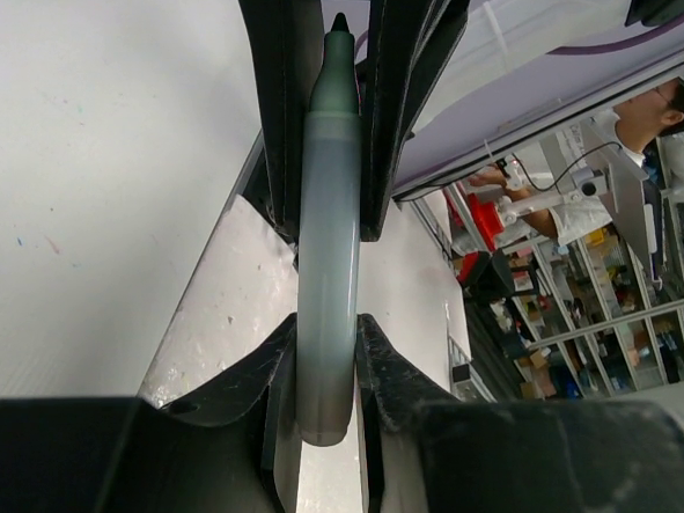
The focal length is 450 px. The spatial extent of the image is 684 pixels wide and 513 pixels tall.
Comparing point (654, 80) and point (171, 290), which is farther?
point (654, 80)

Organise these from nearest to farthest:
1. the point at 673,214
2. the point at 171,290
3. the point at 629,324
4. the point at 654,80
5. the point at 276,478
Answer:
1. the point at 276,478
2. the point at 171,290
3. the point at 654,80
4. the point at 673,214
5. the point at 629,324

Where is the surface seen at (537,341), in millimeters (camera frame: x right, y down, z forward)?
(2020, 873, 4606)

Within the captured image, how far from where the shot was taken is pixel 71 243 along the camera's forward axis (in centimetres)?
25.3

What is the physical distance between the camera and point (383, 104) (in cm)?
9.5

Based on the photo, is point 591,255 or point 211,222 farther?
point 591,255

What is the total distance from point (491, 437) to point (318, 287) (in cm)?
7.3

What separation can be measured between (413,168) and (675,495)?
31.80 inches

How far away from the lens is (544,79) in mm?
699

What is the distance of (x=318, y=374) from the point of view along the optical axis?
10.4 centimetres

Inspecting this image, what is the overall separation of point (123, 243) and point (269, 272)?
0.477ft

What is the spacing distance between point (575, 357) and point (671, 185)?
6.366 ft

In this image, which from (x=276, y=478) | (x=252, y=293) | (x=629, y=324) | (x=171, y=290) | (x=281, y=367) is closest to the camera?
(x=276, y=478)

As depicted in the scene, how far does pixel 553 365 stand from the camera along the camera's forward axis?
4.751 meters

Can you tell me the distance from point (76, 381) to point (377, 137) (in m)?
0.210

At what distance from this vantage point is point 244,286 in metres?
0.371

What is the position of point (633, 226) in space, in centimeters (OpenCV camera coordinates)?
(46.4, -4.8, 70.9)

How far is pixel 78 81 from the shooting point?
11.82 inches

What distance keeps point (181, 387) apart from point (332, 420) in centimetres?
20.4

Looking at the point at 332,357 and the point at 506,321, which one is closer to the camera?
the point at 332,357

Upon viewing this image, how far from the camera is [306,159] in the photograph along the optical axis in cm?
10.3

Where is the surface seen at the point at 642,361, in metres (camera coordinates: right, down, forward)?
(3.086, 1.079, 4.524)

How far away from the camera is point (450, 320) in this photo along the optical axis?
2.897ft
